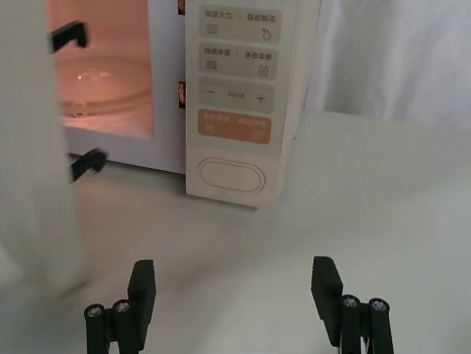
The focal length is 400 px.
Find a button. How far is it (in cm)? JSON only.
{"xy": [220, 173], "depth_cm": 34.0}
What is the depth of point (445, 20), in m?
0.548
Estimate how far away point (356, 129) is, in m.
0.513
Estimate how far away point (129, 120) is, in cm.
41.1
